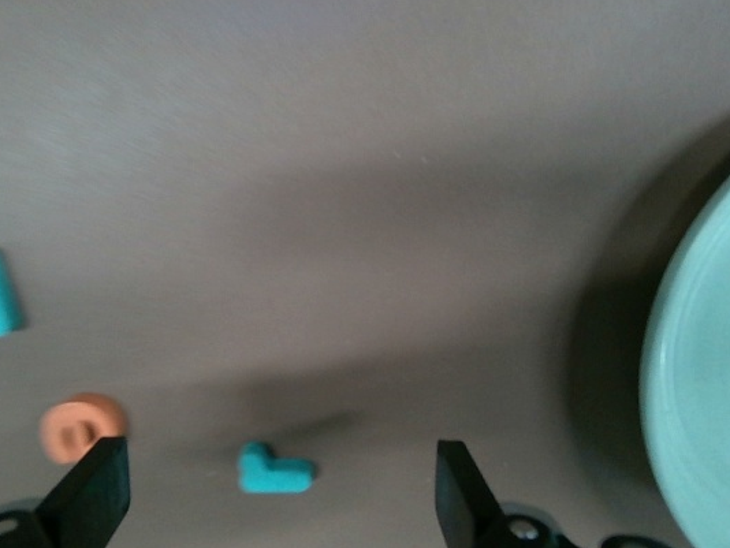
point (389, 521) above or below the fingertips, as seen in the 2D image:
below
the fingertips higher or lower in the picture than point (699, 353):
lower
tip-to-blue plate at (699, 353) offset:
right 0.139 metres, up 0.026 metres, forward 0.016 metres
